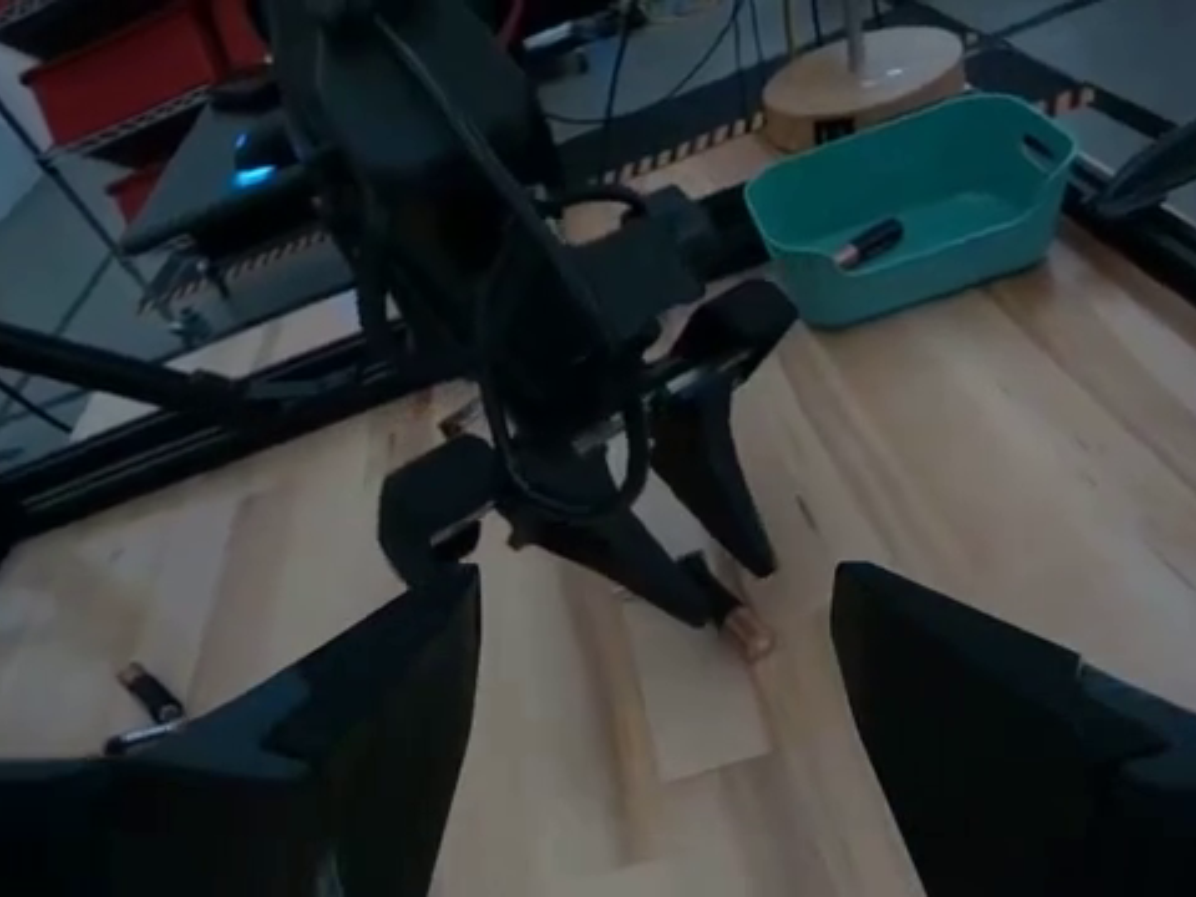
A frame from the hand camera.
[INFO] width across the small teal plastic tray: 15 centimetres.
